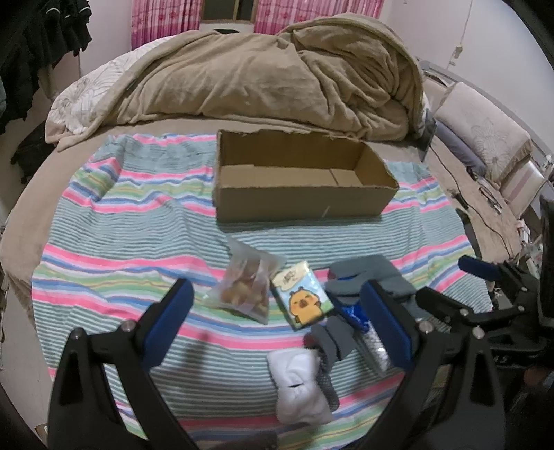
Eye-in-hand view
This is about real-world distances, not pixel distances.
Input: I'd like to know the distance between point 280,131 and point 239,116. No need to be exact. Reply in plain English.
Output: Taking depth into account, point 280,131 and point 239,116 are 10 in apart.
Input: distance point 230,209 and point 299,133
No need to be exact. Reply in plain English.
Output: Measured in 3D, the distance from point 230,209 to point 299,133 is 7 in.
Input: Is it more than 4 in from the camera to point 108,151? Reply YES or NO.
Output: YES.
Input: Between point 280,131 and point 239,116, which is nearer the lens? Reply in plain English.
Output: When point 239,116 and point 280,131 are compared by distance to the camera, the closer is point 280,131.
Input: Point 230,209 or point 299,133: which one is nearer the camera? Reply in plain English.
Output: Weighing point 230,209 against point 299,133 for camera distance, the nearer is point 230,209.
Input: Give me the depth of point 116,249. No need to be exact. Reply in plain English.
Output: The distance between the lens and point 116,249 is 8 in.
